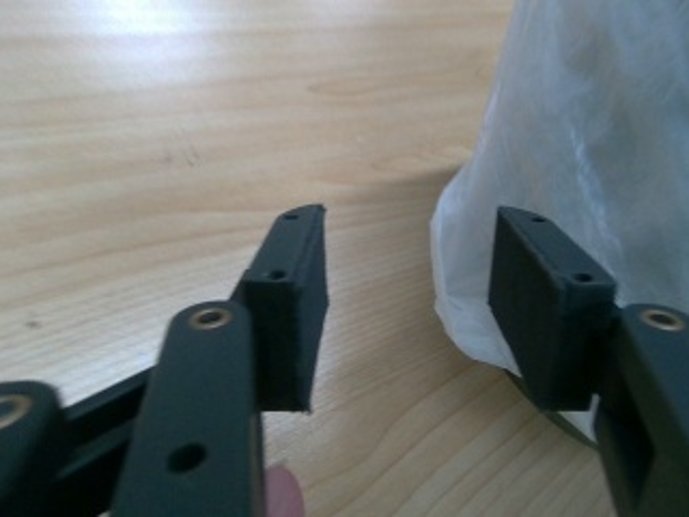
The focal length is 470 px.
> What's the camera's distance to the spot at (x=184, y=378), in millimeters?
Looks like 65 mm.
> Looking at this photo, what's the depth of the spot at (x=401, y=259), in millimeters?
It's about 206 mm away.
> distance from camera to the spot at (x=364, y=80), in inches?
Looks like 10.3 in.
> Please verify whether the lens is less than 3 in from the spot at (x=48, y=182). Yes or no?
no
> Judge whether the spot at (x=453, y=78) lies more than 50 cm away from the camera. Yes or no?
no
